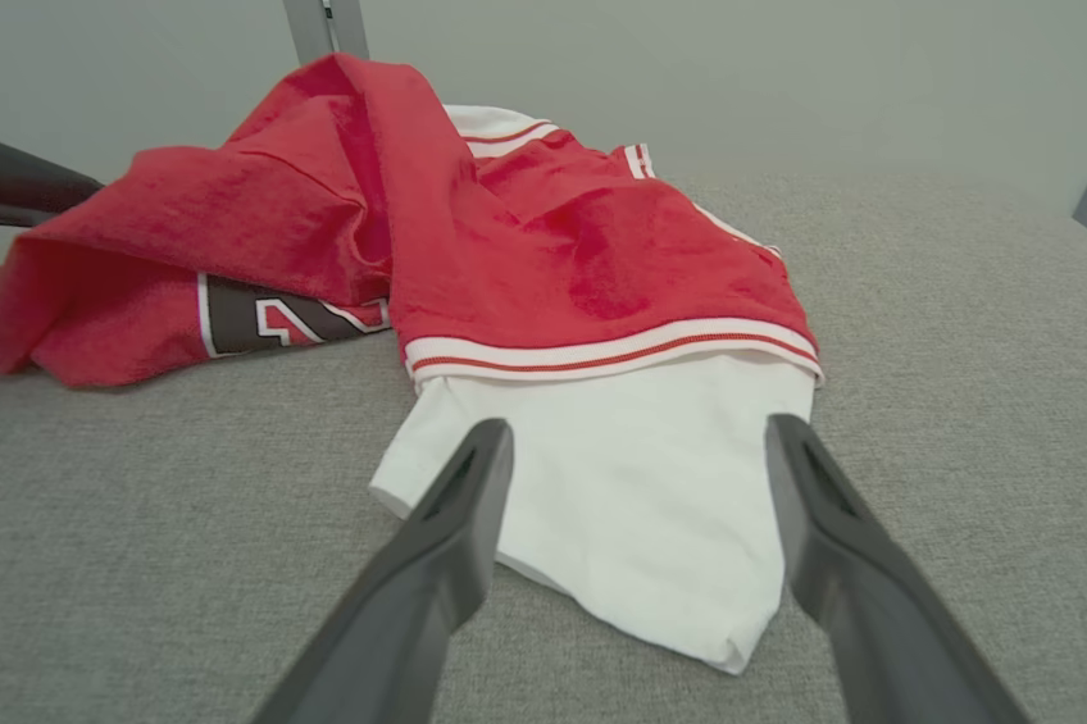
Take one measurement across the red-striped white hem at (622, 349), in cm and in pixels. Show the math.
True size ≈ 15.5 cm
Edge pixels: (404, 351), (814, 348)
Apparent size = sqrt((814 - 404)^2 + (351 - 348)^2) = 410 px
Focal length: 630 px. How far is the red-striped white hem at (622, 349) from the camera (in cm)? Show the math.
Distance = focal length * true size / apparent size = 630 * 15.5 / 410 = 23.8 cm
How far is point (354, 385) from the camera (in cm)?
23.9
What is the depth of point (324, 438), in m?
0.219
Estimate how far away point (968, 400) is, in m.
0.254
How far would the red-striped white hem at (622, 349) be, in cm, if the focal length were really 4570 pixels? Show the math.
Distance = focal length * true size / apparent size = 4570 * 15.5 / 410 = 172.8 cm
